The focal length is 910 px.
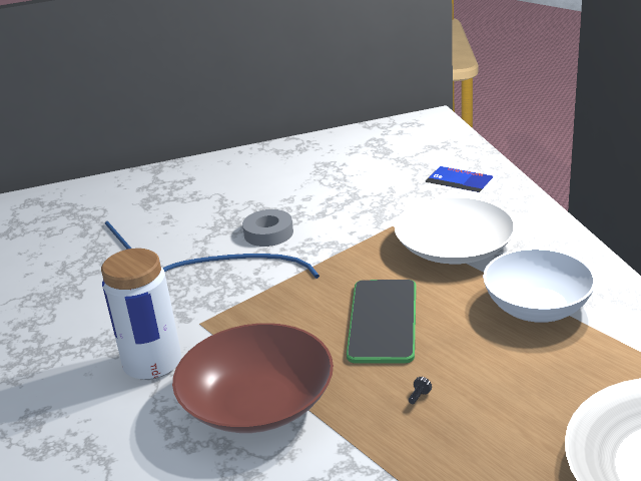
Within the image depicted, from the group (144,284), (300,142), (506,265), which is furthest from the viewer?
(300,142)

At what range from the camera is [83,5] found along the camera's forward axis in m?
1.308

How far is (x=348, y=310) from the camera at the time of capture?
1.064m

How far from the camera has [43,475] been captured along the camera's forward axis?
34.37 inches

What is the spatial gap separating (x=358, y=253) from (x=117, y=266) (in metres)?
0.349

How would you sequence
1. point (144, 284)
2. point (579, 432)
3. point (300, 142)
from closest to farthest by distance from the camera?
point (579, 432) → point (144, 284) → point (300, 142)

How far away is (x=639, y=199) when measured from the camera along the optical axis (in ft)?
4.987

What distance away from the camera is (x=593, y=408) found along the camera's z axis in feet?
2.820

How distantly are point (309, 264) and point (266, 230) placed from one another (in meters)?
0.090

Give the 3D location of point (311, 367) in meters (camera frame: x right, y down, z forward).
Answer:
(-0.009, 0.133, 0.950)

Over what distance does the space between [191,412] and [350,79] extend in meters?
0.766

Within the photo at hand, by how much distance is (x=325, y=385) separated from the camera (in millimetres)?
890

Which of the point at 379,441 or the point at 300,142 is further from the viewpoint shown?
the point at 300,142

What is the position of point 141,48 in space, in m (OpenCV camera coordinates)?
(-0.269, -0.288, 1.362)

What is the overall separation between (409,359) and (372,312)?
94 mm

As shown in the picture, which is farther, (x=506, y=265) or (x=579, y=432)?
(x=506, y=265)

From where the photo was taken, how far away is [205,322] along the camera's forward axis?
1067 millimetres

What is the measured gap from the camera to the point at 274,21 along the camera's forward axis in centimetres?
140.0

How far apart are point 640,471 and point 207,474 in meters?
0.395

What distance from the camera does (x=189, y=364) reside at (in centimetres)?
94.9

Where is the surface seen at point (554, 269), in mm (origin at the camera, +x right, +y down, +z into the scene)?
(274, 33, 1063)

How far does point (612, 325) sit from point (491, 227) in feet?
0.754

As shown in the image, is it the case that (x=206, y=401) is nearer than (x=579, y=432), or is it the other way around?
(x=579, y=432)
